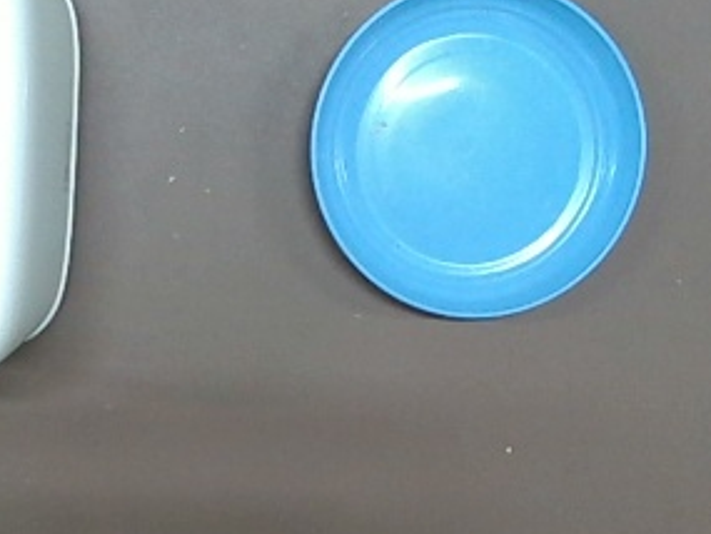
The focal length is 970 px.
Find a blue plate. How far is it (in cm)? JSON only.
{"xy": [482, 113], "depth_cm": 57.5}
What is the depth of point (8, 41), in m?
0.413
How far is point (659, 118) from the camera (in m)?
0.589
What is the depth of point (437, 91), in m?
0.572
